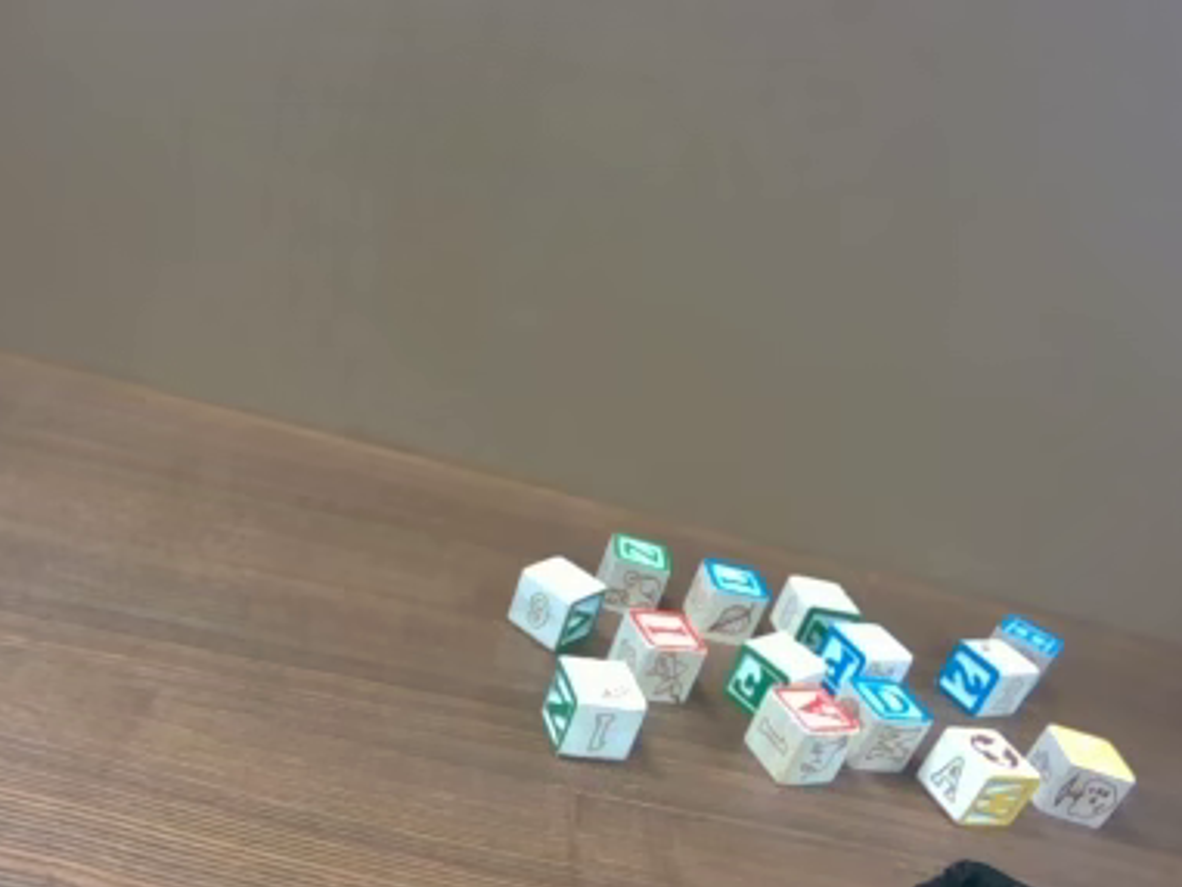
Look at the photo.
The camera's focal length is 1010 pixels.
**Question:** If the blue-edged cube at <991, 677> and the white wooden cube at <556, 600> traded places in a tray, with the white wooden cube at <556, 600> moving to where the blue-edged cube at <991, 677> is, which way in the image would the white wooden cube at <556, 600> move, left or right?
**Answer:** right

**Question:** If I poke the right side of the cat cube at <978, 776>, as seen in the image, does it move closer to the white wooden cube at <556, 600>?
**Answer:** yes

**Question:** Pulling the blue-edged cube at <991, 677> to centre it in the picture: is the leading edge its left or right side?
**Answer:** left

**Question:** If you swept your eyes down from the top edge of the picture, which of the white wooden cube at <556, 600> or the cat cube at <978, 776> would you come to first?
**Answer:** the white wooden cube

